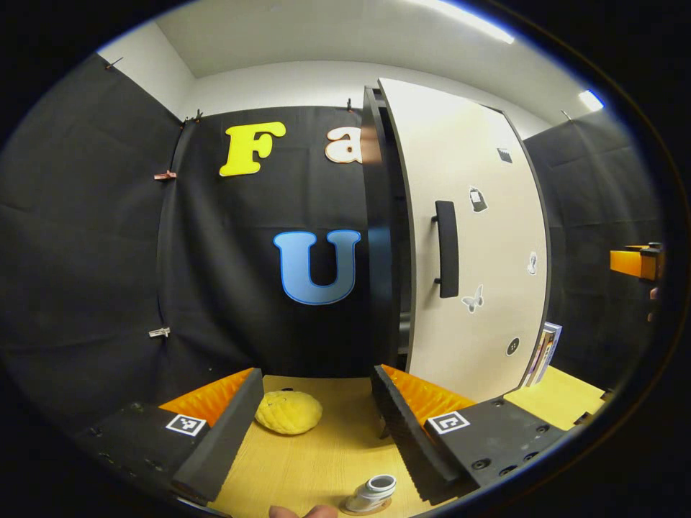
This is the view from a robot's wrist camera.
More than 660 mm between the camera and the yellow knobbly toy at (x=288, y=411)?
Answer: No.
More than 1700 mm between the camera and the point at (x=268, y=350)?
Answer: No.
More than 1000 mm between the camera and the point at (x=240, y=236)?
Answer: No.
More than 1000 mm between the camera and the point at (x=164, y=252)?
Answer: No.
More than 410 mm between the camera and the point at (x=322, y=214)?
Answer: Yes.
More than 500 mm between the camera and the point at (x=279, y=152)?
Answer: Yes.
